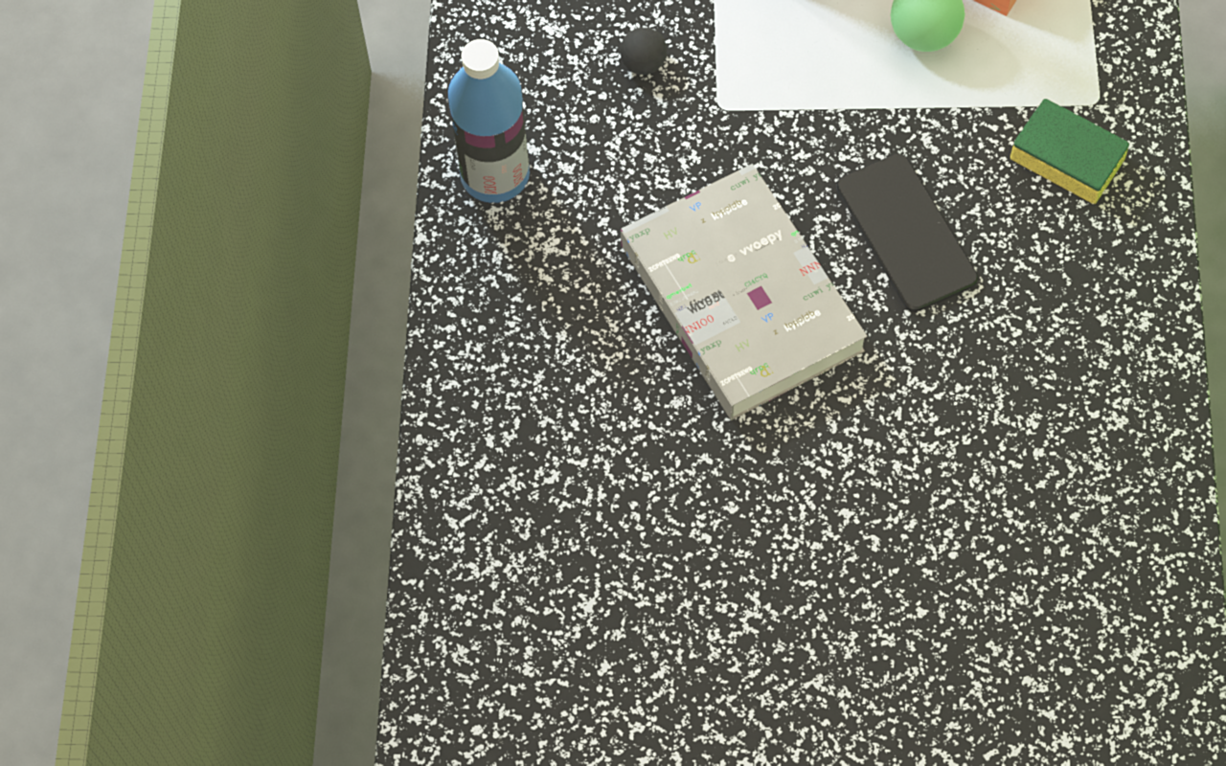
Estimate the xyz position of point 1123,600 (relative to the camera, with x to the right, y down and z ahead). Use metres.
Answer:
(0.419, 0.179, 2.017)

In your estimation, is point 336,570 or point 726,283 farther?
point 336,570

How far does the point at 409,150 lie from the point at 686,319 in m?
0.891

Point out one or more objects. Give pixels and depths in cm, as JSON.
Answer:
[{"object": "sponge", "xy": [1069, 150], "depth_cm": 216.4}, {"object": "phone", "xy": [906, 233], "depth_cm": 215.6}]

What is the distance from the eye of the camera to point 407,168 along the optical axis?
2897mm

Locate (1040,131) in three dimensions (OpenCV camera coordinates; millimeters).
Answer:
(378, -222, 2172)

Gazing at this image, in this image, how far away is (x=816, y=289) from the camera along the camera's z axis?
2109 millimetres

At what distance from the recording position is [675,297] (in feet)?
6.919

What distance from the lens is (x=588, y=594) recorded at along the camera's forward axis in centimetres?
202.9

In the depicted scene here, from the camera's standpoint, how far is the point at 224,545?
2073 mm

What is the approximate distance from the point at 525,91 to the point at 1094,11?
0.528 metres

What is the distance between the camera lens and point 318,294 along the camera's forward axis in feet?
8.424

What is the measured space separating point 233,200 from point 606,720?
1.773 feet

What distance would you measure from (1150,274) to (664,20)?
500 mm

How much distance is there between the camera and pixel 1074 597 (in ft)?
6.625

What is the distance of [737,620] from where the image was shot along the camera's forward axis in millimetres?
2017

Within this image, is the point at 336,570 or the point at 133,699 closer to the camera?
the point at 133,699

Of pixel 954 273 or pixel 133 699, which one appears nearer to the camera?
pixel 133 699
